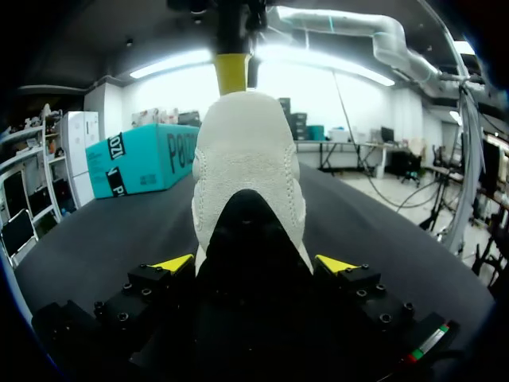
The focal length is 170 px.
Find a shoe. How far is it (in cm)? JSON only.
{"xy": [244, 145], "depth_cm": 9.7}
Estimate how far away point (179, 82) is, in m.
2.49
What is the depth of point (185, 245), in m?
0.16
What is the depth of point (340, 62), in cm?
224.5
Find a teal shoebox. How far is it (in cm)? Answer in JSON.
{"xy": [147, 158], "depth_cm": 32.1}
